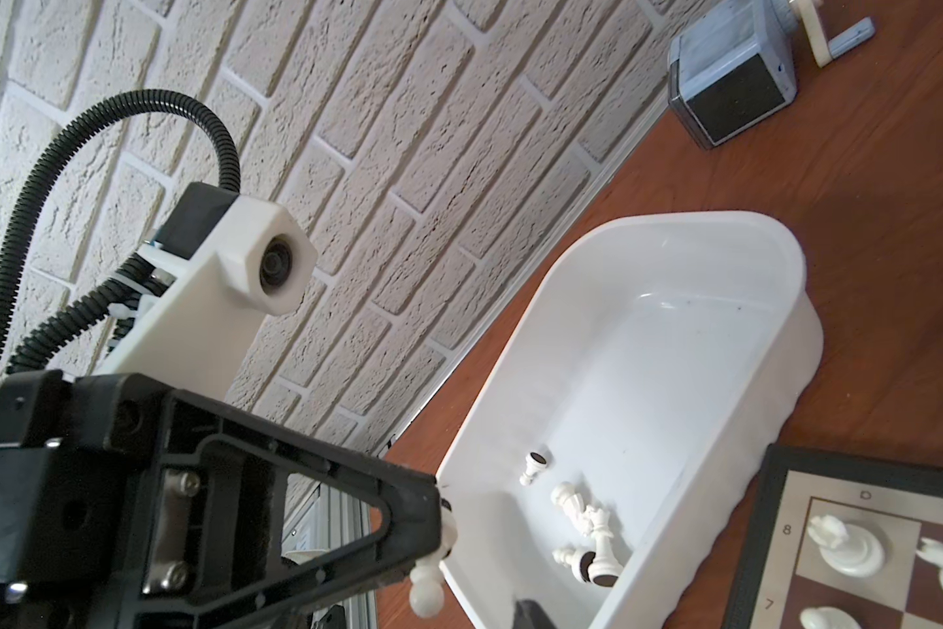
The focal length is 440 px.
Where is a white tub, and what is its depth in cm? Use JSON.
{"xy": [659, 361], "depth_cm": 29.4}
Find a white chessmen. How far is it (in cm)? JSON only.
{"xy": [850, 550], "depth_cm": 16.6}
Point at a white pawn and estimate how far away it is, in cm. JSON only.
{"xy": [833, 628], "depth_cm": 16.3}
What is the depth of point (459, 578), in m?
0.279
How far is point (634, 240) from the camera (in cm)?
28.2
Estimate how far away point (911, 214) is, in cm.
21.8
